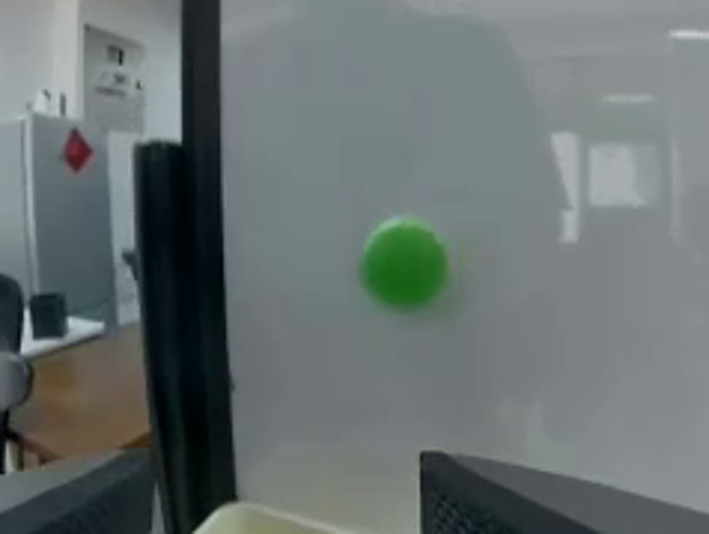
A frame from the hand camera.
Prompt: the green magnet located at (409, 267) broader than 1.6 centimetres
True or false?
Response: True

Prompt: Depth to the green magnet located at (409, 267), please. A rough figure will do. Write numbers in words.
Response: Seventeen centimetres

